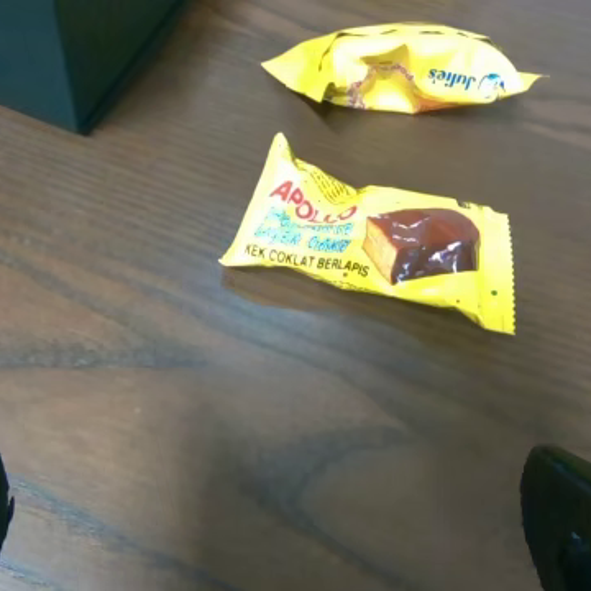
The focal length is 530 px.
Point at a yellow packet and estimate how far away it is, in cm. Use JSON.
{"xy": [404, 245], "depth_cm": 19.5}
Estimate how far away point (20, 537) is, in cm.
15.6
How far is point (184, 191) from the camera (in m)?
0.22
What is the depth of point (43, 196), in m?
0.21
